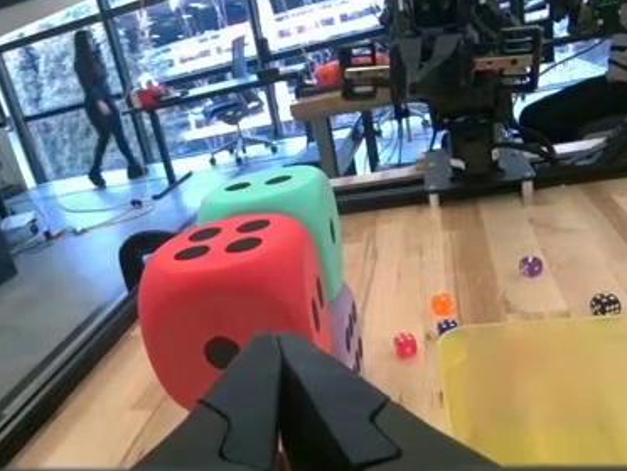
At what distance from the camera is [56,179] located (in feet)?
17.359

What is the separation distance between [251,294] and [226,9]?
4.768 metres

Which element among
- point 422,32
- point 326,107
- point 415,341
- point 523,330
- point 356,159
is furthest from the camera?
point 356,159

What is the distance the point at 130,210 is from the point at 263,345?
4663mm

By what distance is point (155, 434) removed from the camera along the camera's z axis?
0.384 m

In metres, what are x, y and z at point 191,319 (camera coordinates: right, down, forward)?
(-0.054, 0.037, 0.236)

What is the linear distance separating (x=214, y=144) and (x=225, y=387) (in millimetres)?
5038

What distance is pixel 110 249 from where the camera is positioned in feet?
12.338

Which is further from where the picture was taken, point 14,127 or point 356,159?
point 14,127

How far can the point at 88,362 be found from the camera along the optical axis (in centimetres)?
48.7

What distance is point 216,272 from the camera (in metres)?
0.233

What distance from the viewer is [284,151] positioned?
471.9 cm

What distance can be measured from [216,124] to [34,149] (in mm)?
1951

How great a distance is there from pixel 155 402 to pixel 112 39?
16.584 feet

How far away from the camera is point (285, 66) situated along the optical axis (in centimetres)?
458.6

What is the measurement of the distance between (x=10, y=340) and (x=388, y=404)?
307.8 cm

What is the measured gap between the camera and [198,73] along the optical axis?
4.754 m

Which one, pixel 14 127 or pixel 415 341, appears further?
pixel 14 127

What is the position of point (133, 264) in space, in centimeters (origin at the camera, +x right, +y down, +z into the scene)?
(-24.4, 3.9, 71.4)

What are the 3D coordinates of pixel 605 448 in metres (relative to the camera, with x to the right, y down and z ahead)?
(0.157, 0.116, 0.318)

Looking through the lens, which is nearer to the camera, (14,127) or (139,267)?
(139,267)

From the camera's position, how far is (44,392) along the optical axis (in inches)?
17.03

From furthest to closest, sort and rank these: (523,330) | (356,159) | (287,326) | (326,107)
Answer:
(356,159), (326,107), (523,330), (287,326)
